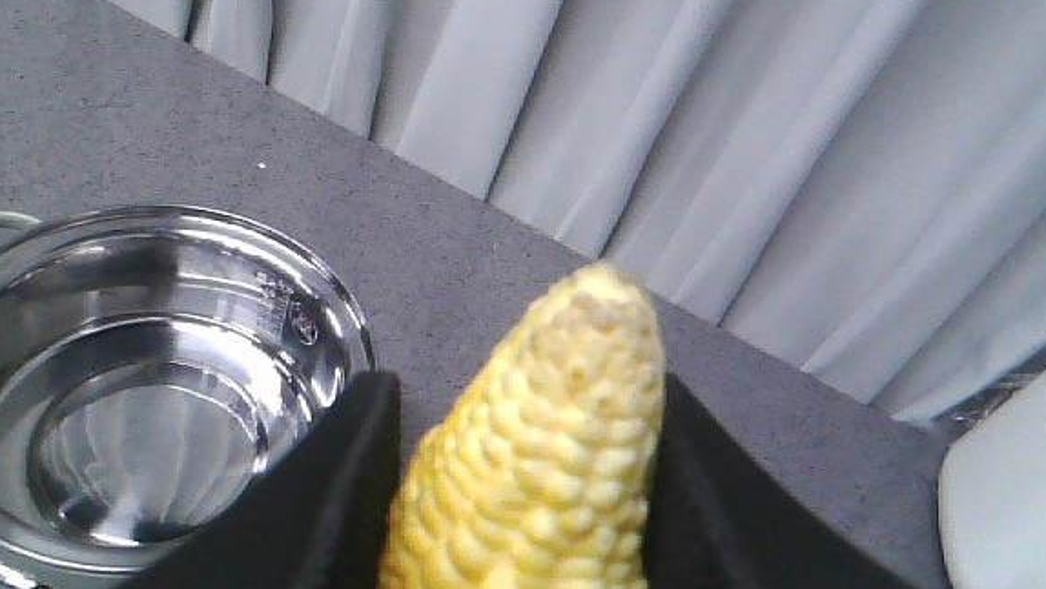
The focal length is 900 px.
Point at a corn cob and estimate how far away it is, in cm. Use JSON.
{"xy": [509, 578], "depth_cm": 9.2}
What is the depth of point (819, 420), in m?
0.802
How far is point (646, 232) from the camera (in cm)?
84.3
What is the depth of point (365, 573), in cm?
9.1
